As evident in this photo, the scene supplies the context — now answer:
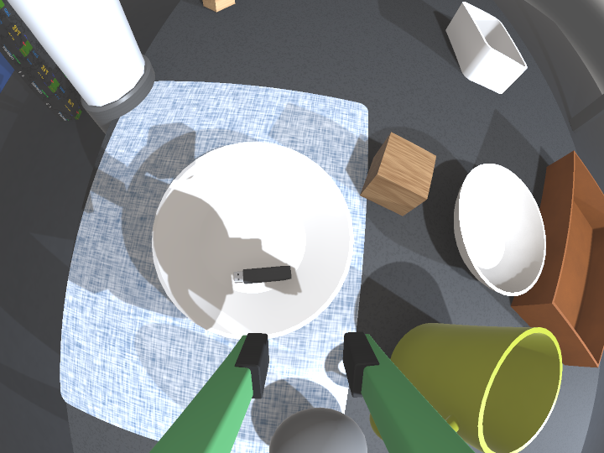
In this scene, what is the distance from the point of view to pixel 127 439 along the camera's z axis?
0.15m

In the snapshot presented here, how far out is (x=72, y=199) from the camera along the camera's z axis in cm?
87.6

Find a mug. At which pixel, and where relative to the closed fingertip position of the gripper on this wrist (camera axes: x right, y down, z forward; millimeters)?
[470, 372], offset (84, 19, -8)

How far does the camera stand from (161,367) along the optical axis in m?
0.18

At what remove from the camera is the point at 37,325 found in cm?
71.8

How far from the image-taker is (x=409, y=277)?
21.9 cm

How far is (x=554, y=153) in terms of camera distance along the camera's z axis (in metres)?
0.30

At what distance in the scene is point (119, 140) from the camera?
0.732 ft

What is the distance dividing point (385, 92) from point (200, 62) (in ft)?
0.69

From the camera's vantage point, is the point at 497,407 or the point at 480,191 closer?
the point at 497,407

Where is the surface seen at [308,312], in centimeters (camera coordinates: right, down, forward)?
(0.4, 5.9, 18.3)

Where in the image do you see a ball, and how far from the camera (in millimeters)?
(318, 433), 132 millimeters

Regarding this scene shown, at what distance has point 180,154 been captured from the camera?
225mm

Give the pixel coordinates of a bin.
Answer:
[577,268]

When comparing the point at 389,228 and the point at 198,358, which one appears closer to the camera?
the point at 198,358

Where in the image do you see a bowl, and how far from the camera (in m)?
[499,230], 0.238 m

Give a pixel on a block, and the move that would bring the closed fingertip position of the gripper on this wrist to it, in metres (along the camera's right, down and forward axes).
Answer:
(399, 175), offset (0.070, -0.093, 0.077)

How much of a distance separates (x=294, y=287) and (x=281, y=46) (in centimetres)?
26.6

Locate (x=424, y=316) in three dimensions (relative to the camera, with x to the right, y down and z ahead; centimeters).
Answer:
(10.4, 7.7, 21.1)

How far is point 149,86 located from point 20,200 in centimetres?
133.9

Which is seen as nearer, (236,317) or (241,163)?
(236,317)

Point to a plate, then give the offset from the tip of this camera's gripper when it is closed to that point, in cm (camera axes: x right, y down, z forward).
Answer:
(252, 230), offset (-4.0, -5.3, 9.4)

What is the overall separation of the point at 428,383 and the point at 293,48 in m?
0.34
